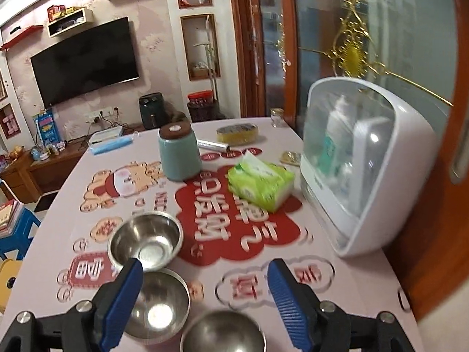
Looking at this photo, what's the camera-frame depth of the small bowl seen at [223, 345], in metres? Approximately 0.269 metres.
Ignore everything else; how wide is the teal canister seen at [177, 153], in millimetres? Something like 103 millimetres.
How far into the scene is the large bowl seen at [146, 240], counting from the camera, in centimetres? Maybe 46.1 centimetres.
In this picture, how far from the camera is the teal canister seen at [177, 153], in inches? The camera is 22.3 inches from the teal canister seen at [177, 153].
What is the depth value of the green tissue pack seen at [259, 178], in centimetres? I'd say 48.8 centimetres.
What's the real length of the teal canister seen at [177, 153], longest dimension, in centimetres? I'd say 16.4 centimetres.
